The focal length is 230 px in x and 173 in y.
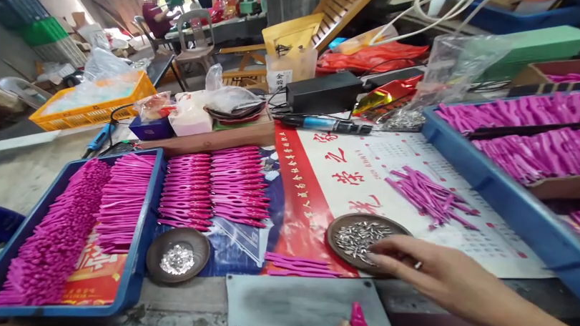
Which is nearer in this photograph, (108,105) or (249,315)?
(249,315)

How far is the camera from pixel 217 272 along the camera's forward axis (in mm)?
351

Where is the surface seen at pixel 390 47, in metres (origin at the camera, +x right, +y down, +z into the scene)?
(0.275, -0.459, 0.827)

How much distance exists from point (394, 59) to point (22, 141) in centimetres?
142.5

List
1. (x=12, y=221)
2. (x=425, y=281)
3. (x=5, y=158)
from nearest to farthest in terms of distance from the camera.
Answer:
(x=425, y=281) < (x=12, y=221) < (x=5, y=158)

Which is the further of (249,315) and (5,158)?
(5,158)

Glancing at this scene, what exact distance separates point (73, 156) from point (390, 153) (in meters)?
0.94

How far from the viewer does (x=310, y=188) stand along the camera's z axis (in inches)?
19.55

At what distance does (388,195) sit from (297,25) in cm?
69.8

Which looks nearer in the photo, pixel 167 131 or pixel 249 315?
pixel 249 315

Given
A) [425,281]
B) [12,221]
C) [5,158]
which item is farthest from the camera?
[5,158]

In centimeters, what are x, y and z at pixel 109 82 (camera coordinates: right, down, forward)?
(-79.1, -49.1, 82.1)

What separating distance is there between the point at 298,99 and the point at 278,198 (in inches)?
14.22

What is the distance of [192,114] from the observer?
0.46 metres

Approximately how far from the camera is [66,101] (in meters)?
0.73

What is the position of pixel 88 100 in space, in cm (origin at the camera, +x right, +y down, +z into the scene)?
(-85.6, -37.2, 76.3)

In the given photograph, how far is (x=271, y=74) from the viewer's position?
31.34 inches

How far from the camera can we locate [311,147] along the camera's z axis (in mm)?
594

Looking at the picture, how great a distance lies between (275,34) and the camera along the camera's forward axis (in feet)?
2.35

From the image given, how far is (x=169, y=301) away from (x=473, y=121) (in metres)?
0.65

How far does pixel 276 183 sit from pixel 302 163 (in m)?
0.09

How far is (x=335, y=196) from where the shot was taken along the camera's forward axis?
1.591 feet

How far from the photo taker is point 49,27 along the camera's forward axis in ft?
7.53
